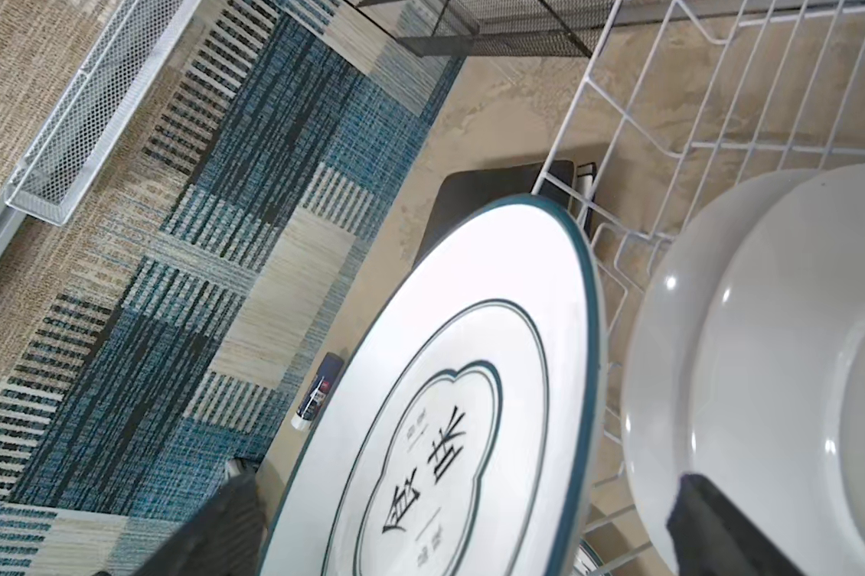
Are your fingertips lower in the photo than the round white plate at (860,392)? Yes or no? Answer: yes
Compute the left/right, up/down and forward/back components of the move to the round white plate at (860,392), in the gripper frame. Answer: 14.6 cm to the right, then 5.2 cm down, then 7.9 cm forward
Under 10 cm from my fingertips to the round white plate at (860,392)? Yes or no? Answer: no
